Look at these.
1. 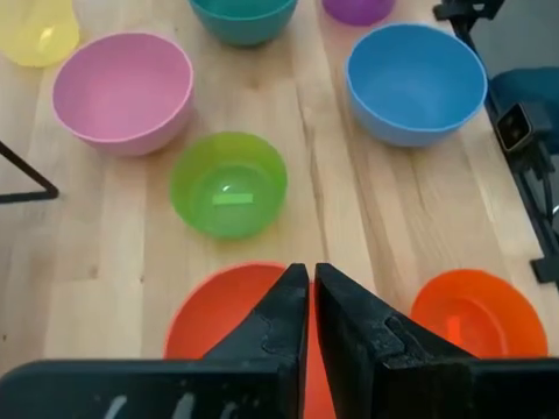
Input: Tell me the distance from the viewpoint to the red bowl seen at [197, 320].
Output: about 13.0in
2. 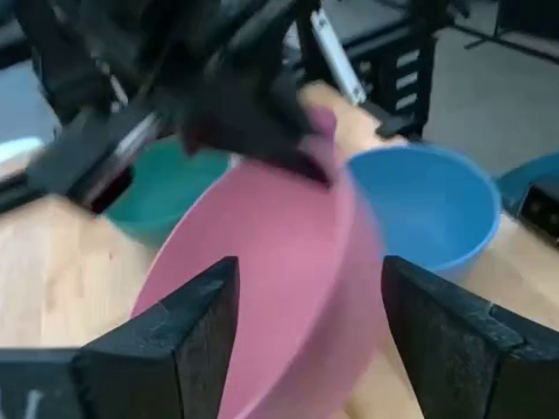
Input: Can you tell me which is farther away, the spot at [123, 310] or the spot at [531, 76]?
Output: the spot at [531, 76]
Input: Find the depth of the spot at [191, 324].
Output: about 2.6in
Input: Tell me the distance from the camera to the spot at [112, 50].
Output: about 6.0in
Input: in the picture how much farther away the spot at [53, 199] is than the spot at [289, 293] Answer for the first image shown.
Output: about 13.4in
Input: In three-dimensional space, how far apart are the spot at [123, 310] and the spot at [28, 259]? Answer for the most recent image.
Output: about 7.3in
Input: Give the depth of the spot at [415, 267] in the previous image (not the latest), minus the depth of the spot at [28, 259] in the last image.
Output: -3.0in
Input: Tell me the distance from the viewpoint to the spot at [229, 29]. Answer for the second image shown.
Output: about 6.7in
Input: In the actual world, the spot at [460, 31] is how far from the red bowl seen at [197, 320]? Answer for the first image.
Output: about 20.0in
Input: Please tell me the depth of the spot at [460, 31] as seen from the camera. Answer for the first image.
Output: about 20.5in
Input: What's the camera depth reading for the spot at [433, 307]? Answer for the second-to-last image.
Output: about 14.3in
